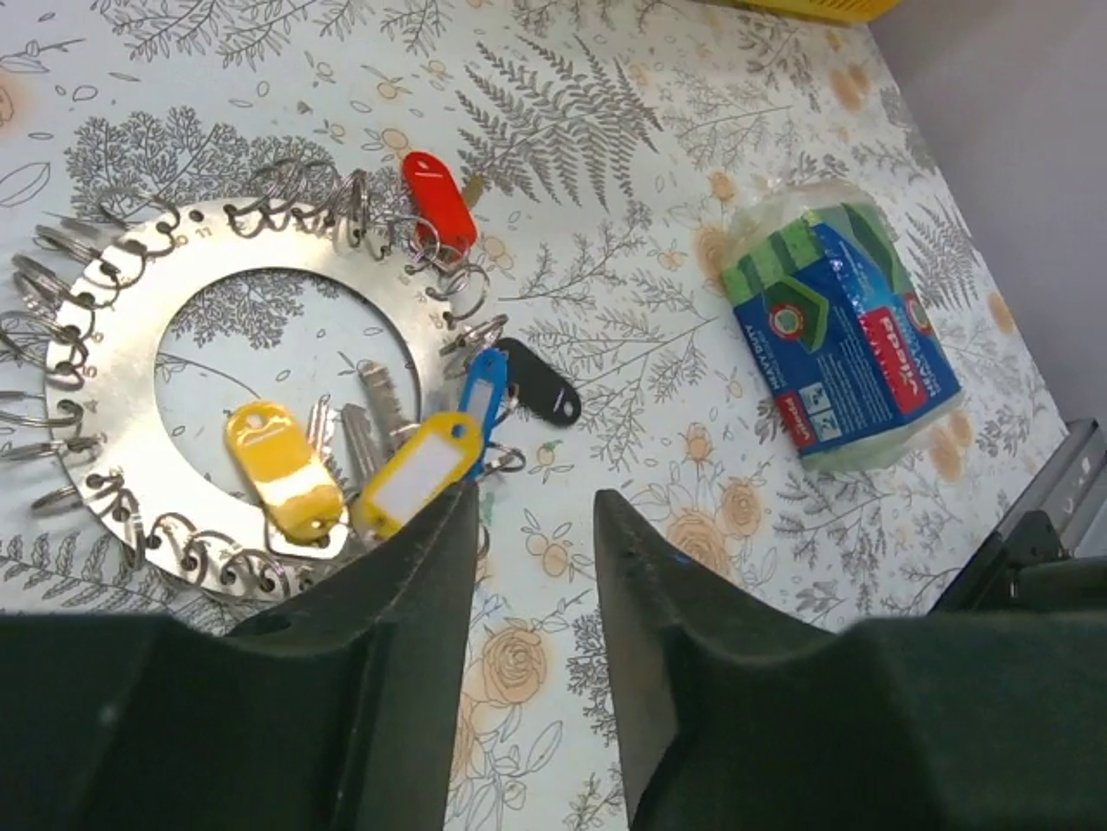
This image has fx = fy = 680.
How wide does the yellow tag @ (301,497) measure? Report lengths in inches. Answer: Something like 0.8 inches.
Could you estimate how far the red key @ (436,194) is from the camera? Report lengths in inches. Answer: Estimated at 10.8 inches.
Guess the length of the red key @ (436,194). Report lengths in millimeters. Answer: Around 46 millimeters, longest side.
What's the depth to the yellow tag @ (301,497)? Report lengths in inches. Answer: 8.3 inches, roughly.
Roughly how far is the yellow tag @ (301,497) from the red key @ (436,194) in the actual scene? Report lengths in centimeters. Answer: roughly 13.6 centimeters
